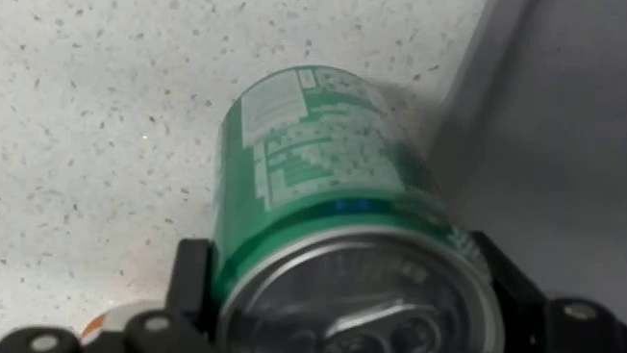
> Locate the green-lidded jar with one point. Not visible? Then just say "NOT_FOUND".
NOT_FOUND
> Give a pixel on the green can, and its distance along the optical axis in centimetres. Not visible? Then just say "NOT_FOUND".
<320, 159>, 15.4 centimetres
